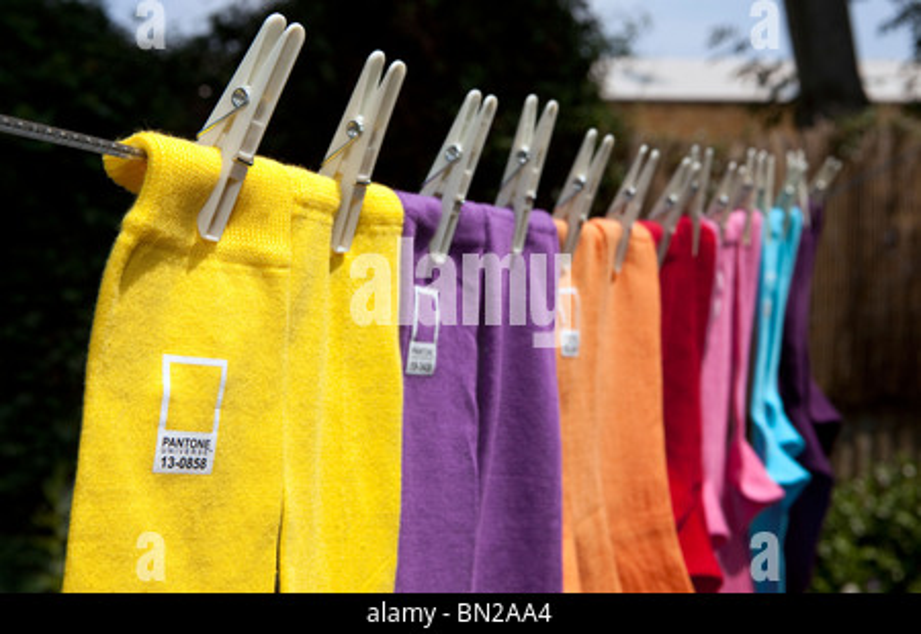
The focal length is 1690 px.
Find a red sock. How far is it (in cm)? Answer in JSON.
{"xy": [684, 389], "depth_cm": 95.1}
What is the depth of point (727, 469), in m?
1.021
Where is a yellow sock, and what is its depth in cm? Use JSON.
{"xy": [187, 383], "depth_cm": 63.6}
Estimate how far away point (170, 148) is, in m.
0.632
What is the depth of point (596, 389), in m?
0.880
